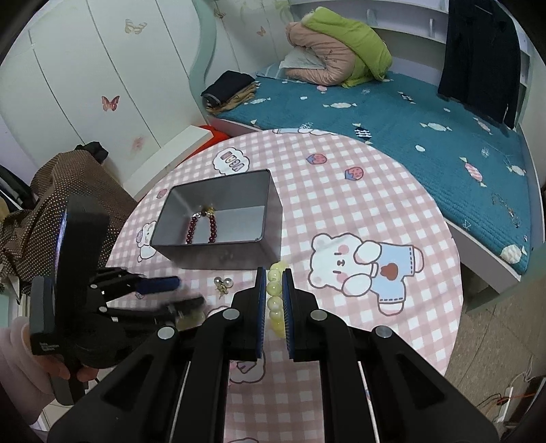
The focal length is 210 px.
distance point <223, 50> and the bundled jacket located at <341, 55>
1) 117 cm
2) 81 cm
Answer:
2) 81 cm
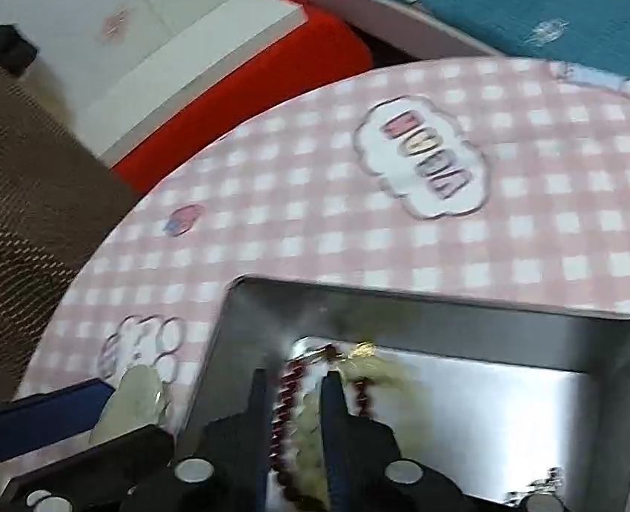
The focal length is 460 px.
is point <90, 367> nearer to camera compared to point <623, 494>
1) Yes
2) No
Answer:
2) No
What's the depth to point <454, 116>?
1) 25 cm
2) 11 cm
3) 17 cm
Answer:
1) 25 cm
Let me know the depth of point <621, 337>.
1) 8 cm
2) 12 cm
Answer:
2) 12 cm
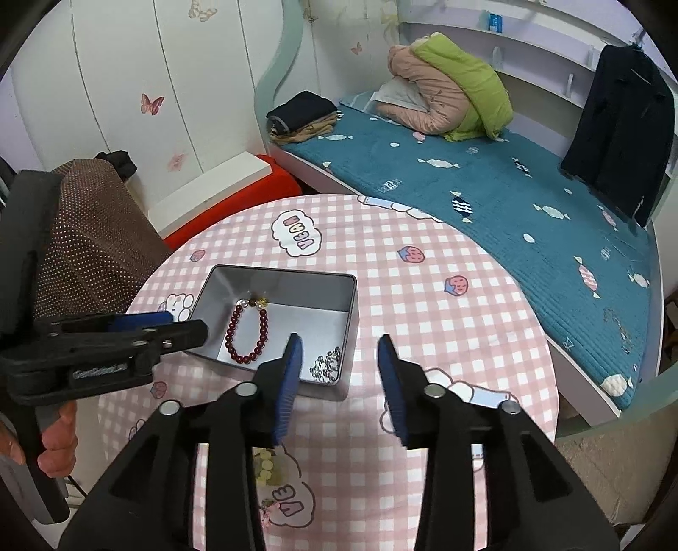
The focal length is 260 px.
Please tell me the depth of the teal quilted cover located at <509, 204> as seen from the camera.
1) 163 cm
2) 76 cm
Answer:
2) 76 cm
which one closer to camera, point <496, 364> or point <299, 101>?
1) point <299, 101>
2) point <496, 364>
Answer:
2) point <496, 364>
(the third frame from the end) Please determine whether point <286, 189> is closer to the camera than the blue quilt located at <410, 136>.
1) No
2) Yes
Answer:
2) Yes
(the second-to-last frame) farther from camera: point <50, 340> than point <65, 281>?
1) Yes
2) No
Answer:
2) No
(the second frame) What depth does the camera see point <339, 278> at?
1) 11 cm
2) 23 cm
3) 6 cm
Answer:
2) 23 cm
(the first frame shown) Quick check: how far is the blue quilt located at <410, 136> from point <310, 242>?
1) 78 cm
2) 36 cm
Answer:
1) 78 cm
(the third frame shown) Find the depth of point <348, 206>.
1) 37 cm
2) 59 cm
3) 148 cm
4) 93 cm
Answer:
1) 37 cm
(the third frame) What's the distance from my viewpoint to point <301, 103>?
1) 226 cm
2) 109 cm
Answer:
2) 109 cm
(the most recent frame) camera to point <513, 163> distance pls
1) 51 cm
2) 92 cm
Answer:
2) 92 cm
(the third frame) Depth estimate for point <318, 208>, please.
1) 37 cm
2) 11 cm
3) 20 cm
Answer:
1) 37 cm
